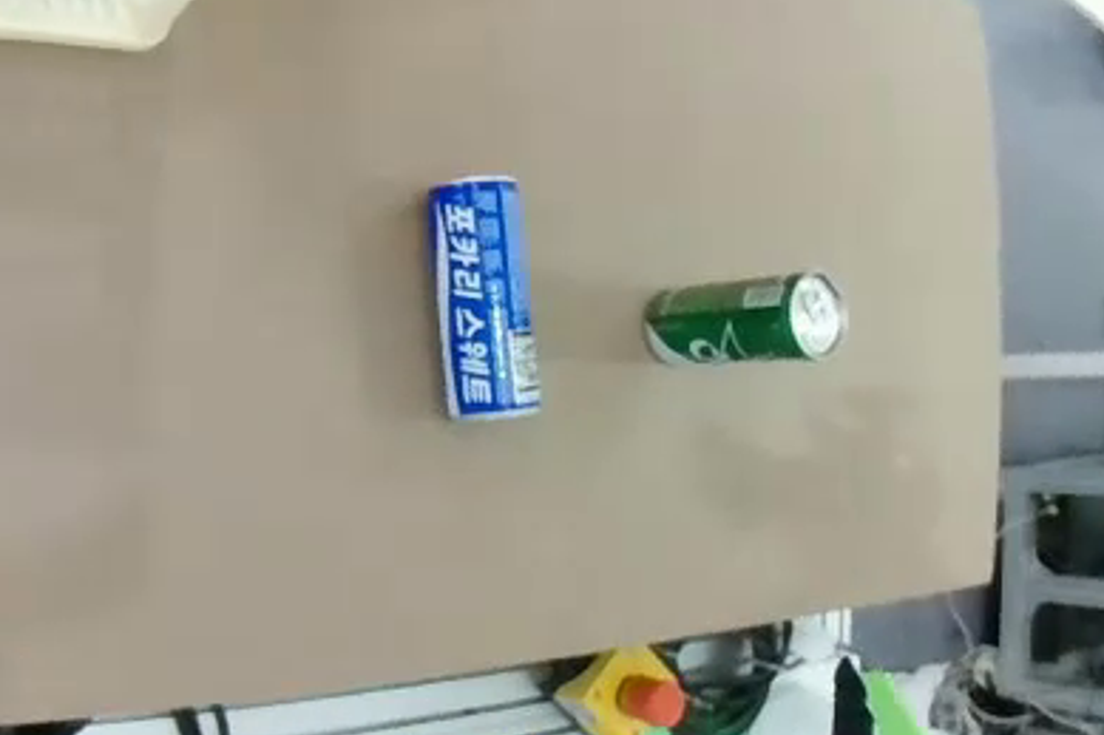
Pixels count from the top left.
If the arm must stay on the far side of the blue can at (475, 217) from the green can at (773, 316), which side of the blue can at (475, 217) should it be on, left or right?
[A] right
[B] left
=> B
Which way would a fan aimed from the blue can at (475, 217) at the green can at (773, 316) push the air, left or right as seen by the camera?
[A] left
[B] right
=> B
